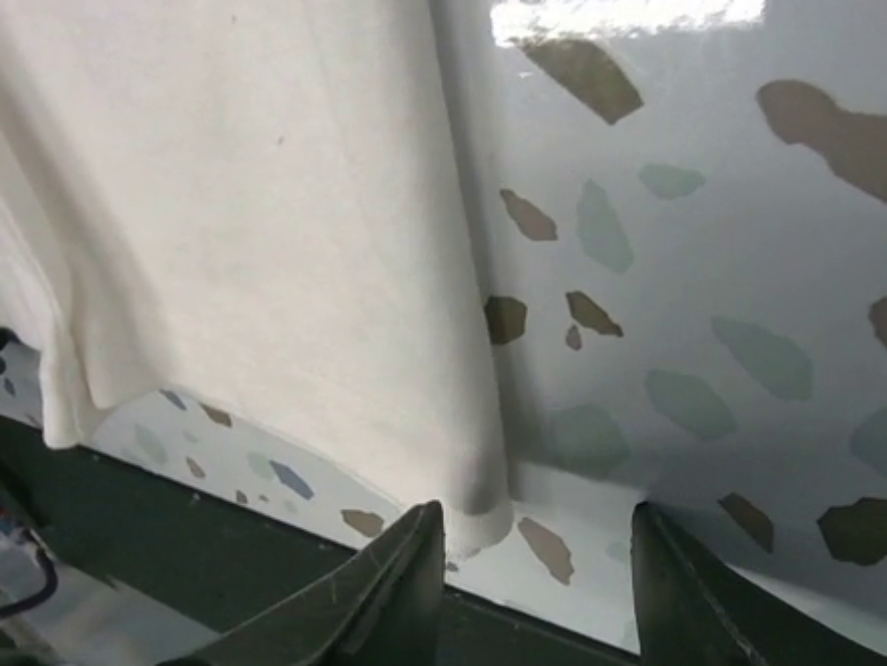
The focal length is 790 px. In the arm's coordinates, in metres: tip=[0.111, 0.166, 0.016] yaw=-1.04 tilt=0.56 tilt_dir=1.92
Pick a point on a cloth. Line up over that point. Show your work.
Cloth: pixel (173, 165)
Where the gripper would land: (564, 478)
Offset right in the image ≈ -0.086 m
Offset up in the image ≈ 0.045 m
Image right, in the arm's axes = (cos(yaw), sin(yaw)) = (cos(-1.04), sin(-1.04)) = (0.506, -0.862)
Image up, in the arm's axes = (-sin(yaw), cos(yaw)) = (0.862, 0.506)
Move = offset right × image right + offset up × image up = -0.086 × (0.506, -0.862) + 0.045 × (0.862, 0.506) = (-0.005, 0.097) m
New position = tip + move = (0.111, 0.166) + (-0.005, 0.097) = (0.106, 0.263) m
Distance to move = √((-0.005)² + 0.097²) = 0.097 m
Already lined up (within 0.02 m)? 0.097 ≥ 0.02, so no
